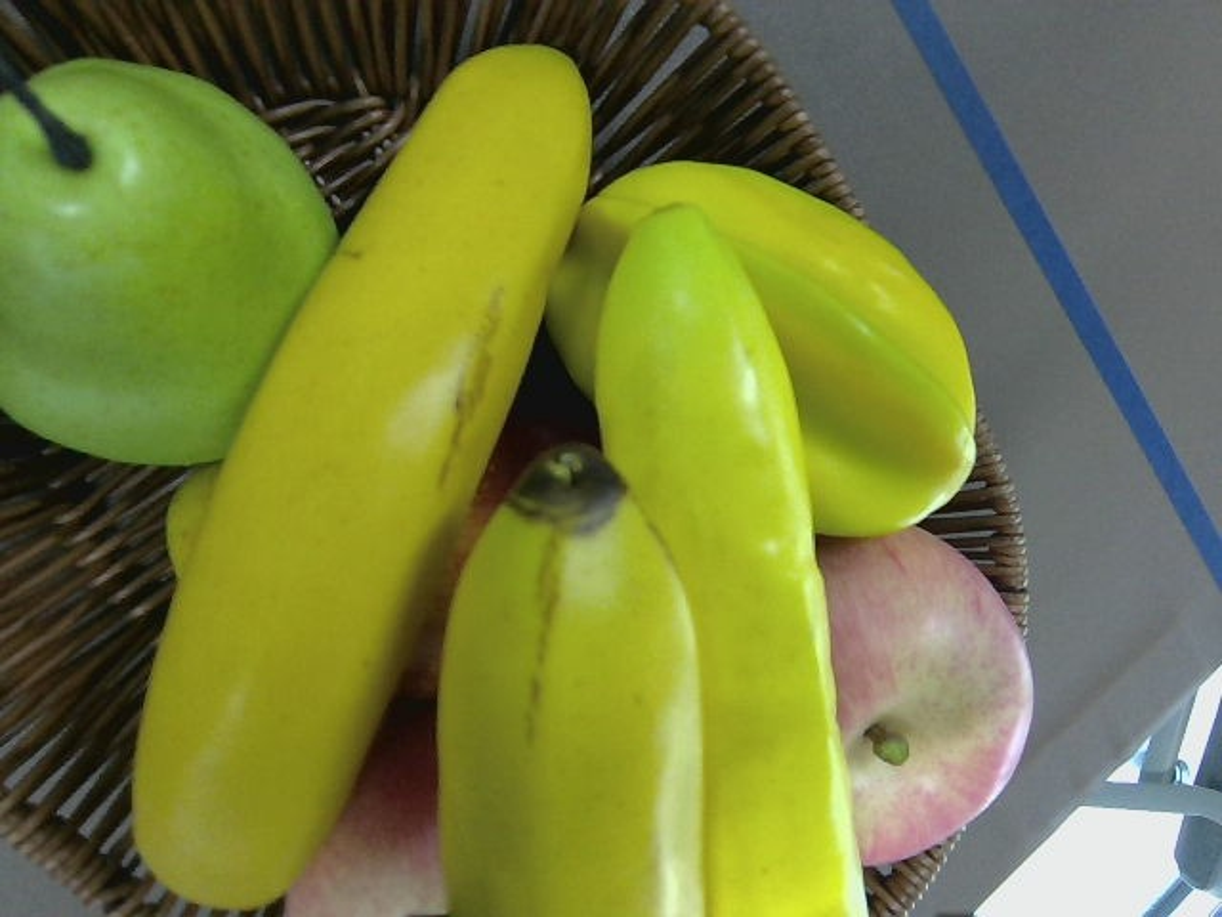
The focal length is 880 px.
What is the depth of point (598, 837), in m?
0.106
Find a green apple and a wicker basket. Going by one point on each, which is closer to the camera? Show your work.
Green apple: at (163, 256), depth ≈ 13.7 cm
Wicker basket: at (340, 75), depth ≈ 20.9 cm
Depths: 13.7 < 20.9
Closer: green apple
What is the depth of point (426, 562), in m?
0.151
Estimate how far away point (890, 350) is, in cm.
17.6
